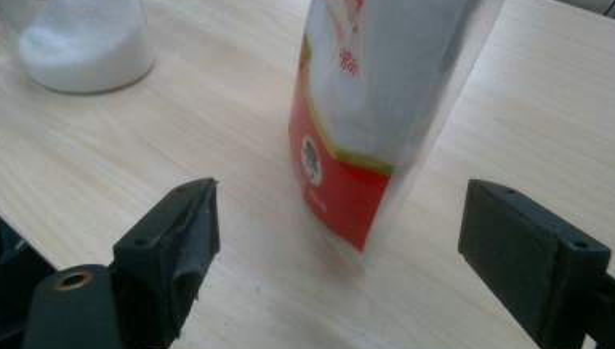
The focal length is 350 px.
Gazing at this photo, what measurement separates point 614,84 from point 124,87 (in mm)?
402

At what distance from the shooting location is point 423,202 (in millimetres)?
193

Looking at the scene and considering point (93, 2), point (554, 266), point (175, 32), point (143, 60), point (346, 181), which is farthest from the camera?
point (175, 32)

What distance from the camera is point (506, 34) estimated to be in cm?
34.9

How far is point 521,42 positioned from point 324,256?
1.047 feet

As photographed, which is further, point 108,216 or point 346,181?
point 108,216

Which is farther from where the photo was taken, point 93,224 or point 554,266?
point 93,224

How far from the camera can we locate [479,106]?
261 mm

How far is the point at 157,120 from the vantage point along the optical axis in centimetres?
21.4

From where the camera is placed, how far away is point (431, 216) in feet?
0.61

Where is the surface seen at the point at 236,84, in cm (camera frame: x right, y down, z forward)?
(-5.1, -6.4, 24.8)

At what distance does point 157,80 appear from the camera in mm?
241

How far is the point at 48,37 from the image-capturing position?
0.641 feet

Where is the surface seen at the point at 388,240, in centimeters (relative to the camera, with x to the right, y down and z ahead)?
(4.0, 3.3, 17.4)

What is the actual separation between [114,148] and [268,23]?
7.26 inches

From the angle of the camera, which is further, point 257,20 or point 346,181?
point 257,20

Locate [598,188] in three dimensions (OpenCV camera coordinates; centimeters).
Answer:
(18.4, 0.9, 21.9)

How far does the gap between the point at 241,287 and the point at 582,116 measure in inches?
11.26

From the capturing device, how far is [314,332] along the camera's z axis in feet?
0.46

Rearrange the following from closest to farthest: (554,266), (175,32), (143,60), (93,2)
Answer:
(554,266)
(93,2)
(143,60)
(175,32)

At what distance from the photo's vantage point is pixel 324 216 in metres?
0.16

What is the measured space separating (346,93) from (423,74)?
30mm
